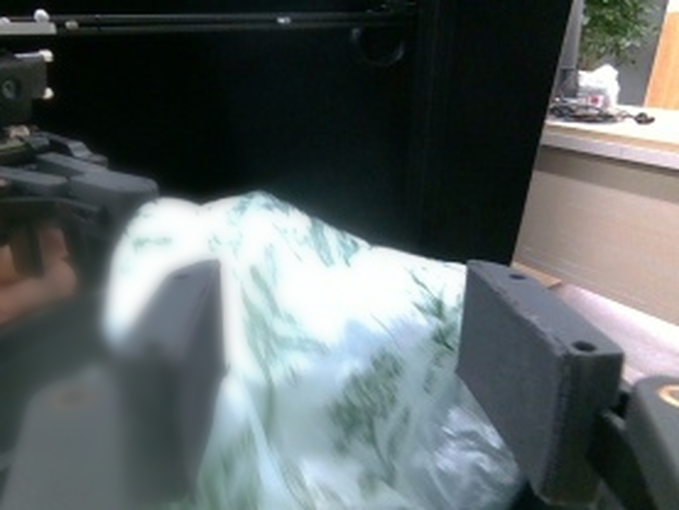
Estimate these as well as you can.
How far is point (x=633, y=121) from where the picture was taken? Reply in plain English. Close to 1.78 m.
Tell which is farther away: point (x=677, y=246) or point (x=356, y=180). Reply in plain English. Point (x=356, y=180), I'd say.
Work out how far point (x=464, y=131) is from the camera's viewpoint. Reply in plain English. About 1.59 m.
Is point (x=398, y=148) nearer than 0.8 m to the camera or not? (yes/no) No
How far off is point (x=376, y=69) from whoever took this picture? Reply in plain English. It's about 1.68 m away.
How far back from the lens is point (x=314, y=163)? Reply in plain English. I'd say 1.66 m.
